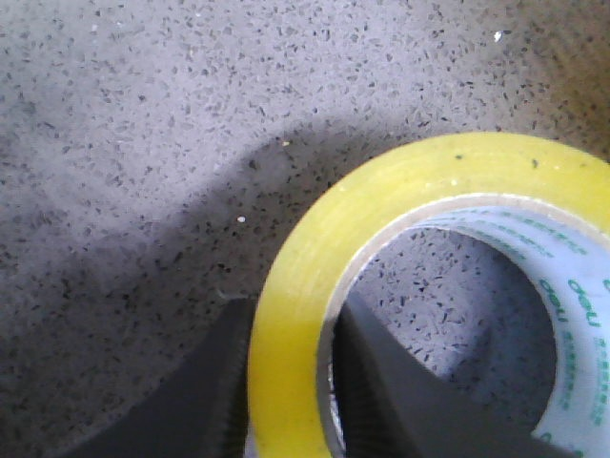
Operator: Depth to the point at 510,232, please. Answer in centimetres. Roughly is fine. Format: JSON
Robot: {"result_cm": 13}
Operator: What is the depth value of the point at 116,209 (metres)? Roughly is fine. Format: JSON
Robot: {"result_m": 0.16}
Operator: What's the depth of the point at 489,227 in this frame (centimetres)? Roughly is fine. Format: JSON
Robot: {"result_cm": 13}
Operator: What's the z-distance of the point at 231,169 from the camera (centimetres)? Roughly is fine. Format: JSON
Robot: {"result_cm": 16}
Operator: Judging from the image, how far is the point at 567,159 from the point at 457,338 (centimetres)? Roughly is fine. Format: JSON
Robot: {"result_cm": 7}
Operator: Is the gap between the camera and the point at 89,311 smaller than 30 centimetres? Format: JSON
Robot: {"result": true}
